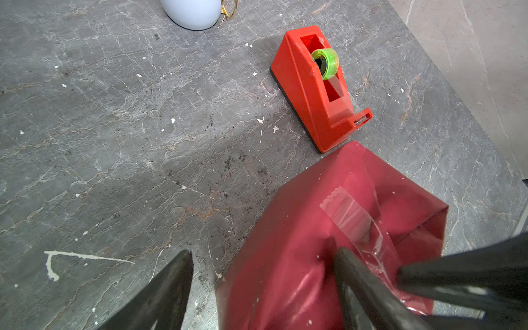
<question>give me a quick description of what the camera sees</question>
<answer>Dark gripper fingers are at a shiny dark red plastic packet on a grey marbled surface, with a red tape dispenser beyond it and part of a pale blue rounded object at the top edge.</answer>
<question>Measure the red dispenser near (x=314, y=94) for me, longest side.</question>
<answer>Approximately 14.8 centimetres</answer>
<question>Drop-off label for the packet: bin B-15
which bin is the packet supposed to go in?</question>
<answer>bin B-15</answer>
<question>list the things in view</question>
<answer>tape dispenser, dark red plastic packet, pale blue rounded object, gripper fingers</answer>
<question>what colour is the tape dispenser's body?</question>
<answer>red</answer>
<question>For this image, determine the depth of the red dispenser near (x=314, y=94).</question>
<answer>Approximately 24.0 centimetres</answer>
